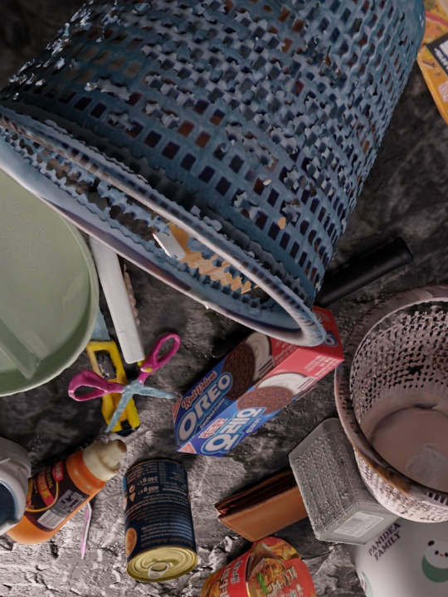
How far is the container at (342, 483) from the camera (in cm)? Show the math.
Opposite edges: (304, 438), (367, 542)
Real span across the view: about 14.0 cm
Span in the image = sqrt((367 - 304)^2 + (542 - 438)^2) = 122 px
Focal length: about 760 px
Depth = focal length * real span / span in the image = 760 * 14.0 / 122 = 87.2 cm
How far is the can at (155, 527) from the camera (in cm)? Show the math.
Opposite edges: (152, 459), (162, 581)
Real span across the view: about 13.5 cm
Span in the image = sqrt((162 - 152)^2 + (581 - 459)^2) = 122 px
Depth = focal length * real span / span in the image = 760 * 13.5 / 122 = 84.1 cm
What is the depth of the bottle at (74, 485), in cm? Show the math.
Opposite edges: (13, 540), (119, 439)
Real span across the view: about 15.3 cm
Span in the image = sqrt((119 - 13)^2 + (540 - 439)^2) = 146 px
Depth = focal length * real span / span in the image = 760 * 15.3 / 146 = 79.6 cm
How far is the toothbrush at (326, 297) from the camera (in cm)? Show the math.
Opposite edges: (211, 354), (407, 246)
Real span across the view: about 21.0 cm
Span in the image = sqrt((407 - 211)^2 + (354 - 246)^2) = 224 px
Depth = focal length * real span / span in the image = 760 * 21.0 / 224 = 71.2 cm
